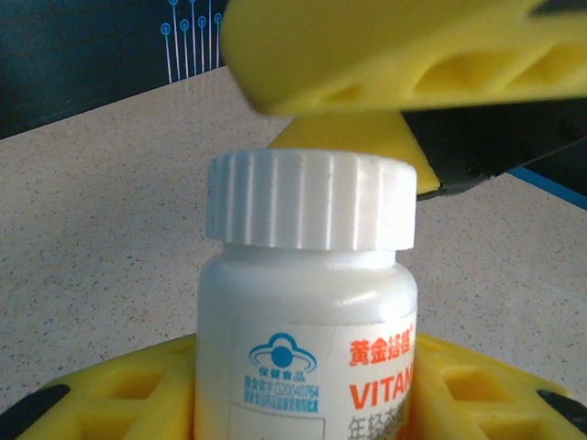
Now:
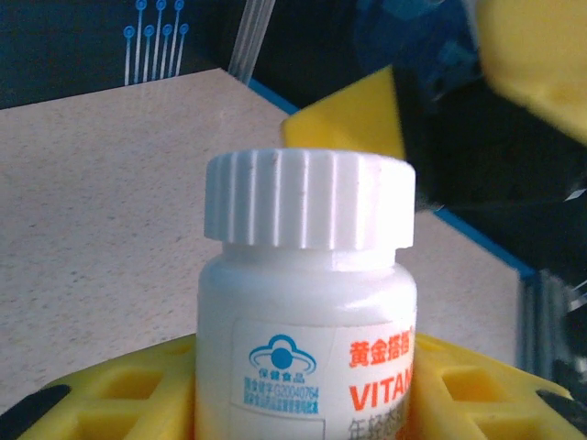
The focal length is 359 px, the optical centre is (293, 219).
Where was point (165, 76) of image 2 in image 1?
[206, 69]
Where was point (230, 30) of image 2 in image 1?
hidden
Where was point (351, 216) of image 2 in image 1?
moved
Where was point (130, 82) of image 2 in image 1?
[174, 79]
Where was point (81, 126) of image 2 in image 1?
[131, 125]
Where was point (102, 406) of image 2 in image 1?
on the gripper
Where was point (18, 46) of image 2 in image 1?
[69, 57]
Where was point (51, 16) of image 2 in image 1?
[93, 24]
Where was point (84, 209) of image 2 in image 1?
[137, 198]
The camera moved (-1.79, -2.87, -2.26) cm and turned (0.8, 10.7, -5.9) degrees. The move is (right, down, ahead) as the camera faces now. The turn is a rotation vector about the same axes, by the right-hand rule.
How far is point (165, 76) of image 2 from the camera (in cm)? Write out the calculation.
In image 1: (206, 69)
Lens distortion: small
Without the rotation = (206, 69) rotated by (-0.8, -10.7, 5.9) degrees = (149, 54)
Disparity in y = 54 - 76 = -22 px
Pixels from centre = 54 - 219 = -165 px
Depth = (focal length * move down - pixels from centre * move ahead) / disparity = (359 * (-2.87) - (-165) * (-2.26)) / (-22) = (-1030.33 - 372.9) / (-22) = -1403.23 / (-22) = 63.8 cm
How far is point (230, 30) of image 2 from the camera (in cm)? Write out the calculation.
In image 1: hidden, so can't triangulate
Depth by eye ≈ 70.7 cm
